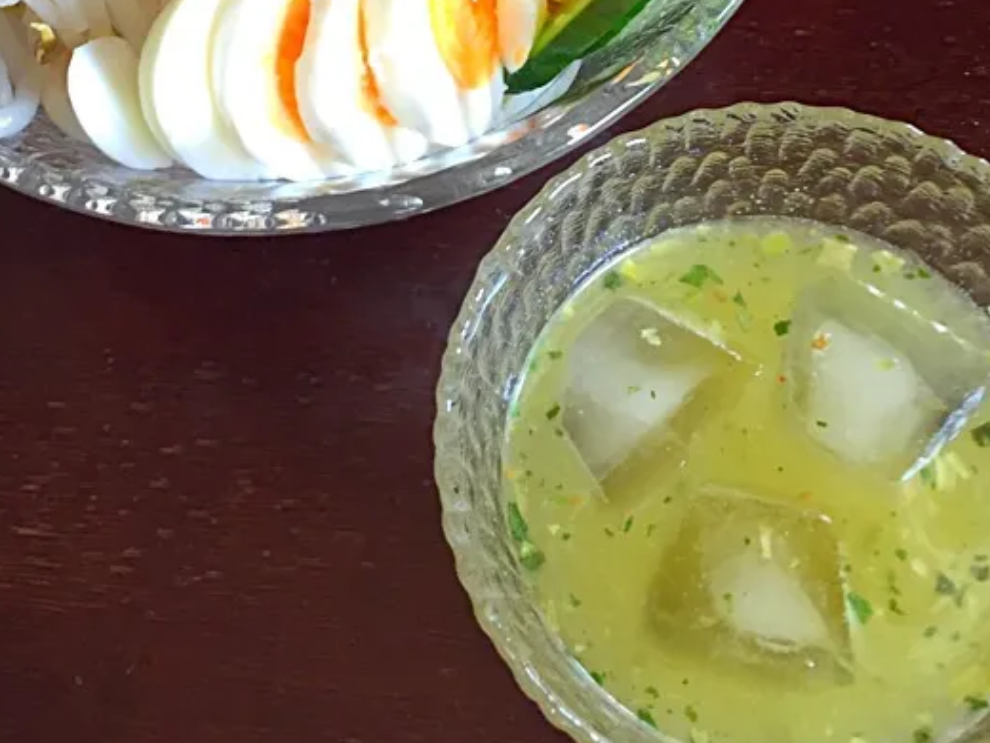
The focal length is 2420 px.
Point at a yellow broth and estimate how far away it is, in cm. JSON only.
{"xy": [787, 509], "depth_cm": 36.8}
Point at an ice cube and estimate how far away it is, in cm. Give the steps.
Position in the image: (880, 376)
Edge pixels: (794, 311), (956, 429)
Size in the image = √((956 − 794)² + (429 − 311)²) = 200 px
Physical size ≈ 3.1 cm
Distance = focal length × physical size / size in the image = 2420 × 3.1 / 200 = 37.5 cm
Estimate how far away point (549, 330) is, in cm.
38.9
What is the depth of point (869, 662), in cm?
36.0
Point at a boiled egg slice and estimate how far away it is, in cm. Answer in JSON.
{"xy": [435, 18], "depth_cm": 38.2}
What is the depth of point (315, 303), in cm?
40.1
